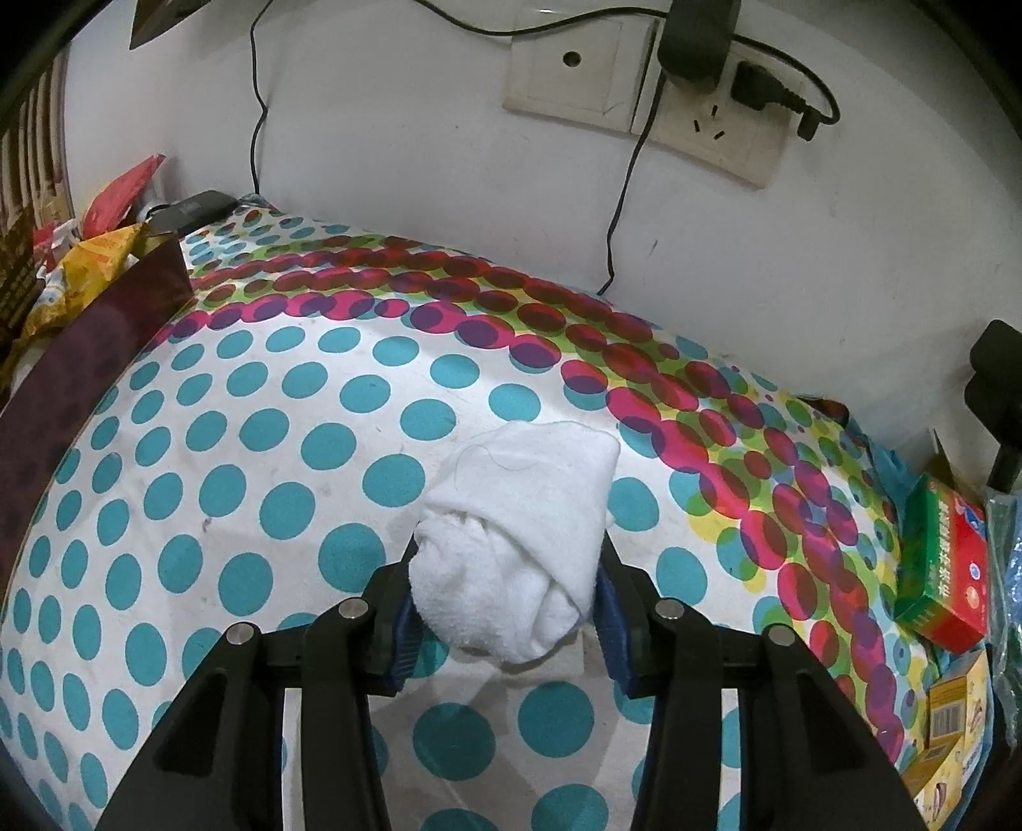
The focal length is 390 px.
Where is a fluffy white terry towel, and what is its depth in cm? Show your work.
Location: (517, 544)
Edge pixels: (417, 522), (600, 553)
Size in pixels = sqrt((600 - 417)**2 + (553 - 522)**2) = 186 px
True size ~ 4.6 cm
Depth = focal length * true size / size in pixels = 390 * 4.6 / 186 = 9.6 cm
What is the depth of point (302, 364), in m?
0.18
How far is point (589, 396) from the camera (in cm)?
19.2
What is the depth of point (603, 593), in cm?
8.8
